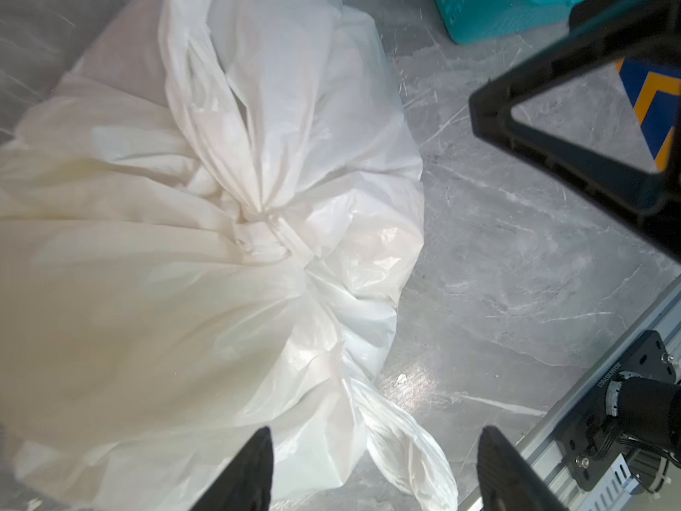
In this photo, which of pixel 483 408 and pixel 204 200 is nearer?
pixel 204 200

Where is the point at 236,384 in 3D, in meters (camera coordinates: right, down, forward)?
(-0.044, 0.052, 0.148)

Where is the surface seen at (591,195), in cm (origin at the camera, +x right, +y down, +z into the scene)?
(8.2, -1.8, 9.9)

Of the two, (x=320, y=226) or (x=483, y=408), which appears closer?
(x=320, y=226)

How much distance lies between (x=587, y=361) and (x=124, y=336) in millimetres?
425

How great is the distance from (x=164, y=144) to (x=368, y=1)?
26.4 centimetres

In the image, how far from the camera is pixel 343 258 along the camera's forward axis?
0.20m

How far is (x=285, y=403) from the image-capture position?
158mm

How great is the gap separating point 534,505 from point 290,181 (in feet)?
0.48

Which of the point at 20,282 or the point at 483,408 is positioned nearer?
the point at 20,282

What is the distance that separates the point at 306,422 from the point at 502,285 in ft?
0.81

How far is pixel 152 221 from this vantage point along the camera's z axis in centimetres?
15.7

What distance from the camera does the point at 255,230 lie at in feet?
0.52

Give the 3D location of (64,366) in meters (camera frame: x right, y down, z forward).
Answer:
(-0.112, 0.043, 0.150)

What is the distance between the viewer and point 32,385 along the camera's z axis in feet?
0.50

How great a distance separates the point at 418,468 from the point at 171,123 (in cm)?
21.3

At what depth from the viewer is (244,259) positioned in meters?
0.16

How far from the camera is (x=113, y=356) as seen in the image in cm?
14.9

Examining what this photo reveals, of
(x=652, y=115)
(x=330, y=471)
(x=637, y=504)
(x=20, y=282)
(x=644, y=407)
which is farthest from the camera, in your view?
(x=652, y=115)

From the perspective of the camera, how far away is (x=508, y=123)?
112 millimetres

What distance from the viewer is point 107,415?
148mm

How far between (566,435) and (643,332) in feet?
0.58

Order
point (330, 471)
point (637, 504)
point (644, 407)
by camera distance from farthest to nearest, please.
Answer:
point (637, 504) → point (644, 407) → point (330, 471)
